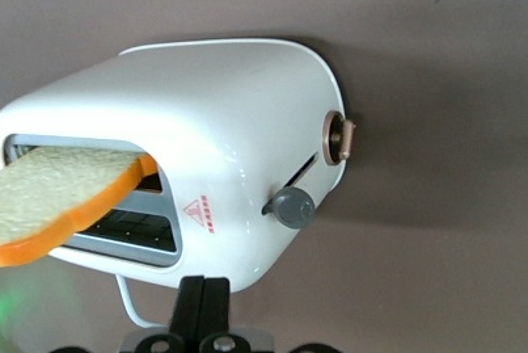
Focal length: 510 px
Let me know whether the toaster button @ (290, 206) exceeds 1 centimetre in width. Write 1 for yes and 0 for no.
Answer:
1
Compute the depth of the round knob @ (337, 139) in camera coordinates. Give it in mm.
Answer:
358 millimetres, roughly.
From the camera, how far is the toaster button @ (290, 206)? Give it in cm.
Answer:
It's about 27.4 centimetres away.
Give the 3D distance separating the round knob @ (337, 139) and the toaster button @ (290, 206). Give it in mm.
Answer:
Estimated: 100 millimetres.
